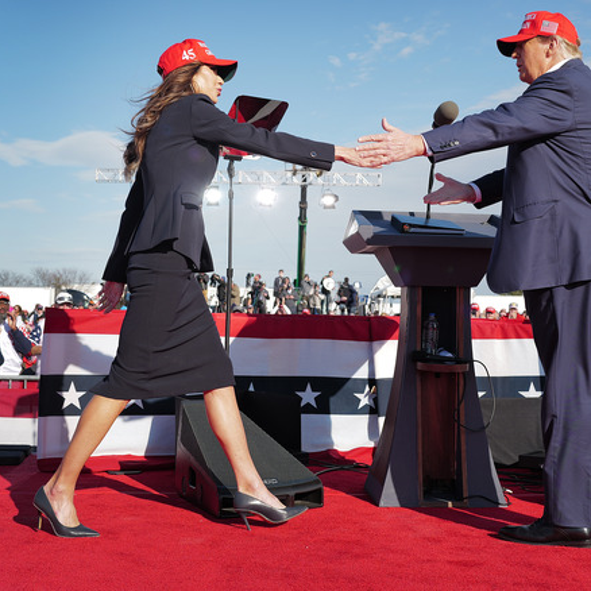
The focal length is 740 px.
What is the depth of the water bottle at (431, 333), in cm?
342.6
